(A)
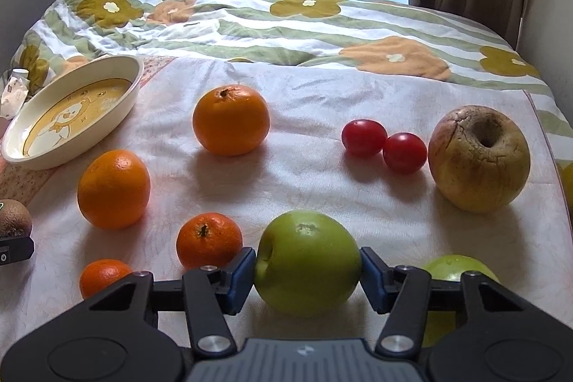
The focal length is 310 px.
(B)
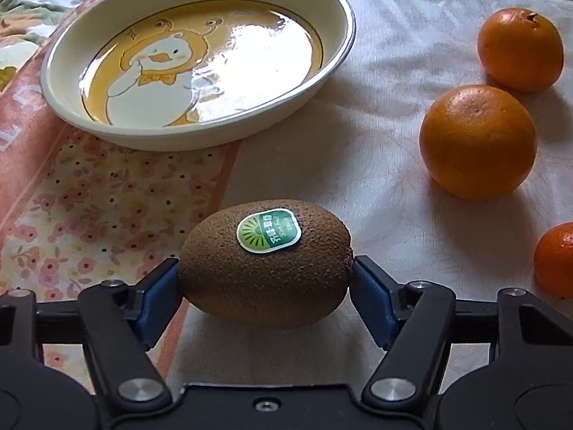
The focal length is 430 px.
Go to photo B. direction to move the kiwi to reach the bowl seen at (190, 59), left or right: left
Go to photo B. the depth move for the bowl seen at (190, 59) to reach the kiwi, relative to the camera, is closer
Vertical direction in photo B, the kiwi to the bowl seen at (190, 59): up.
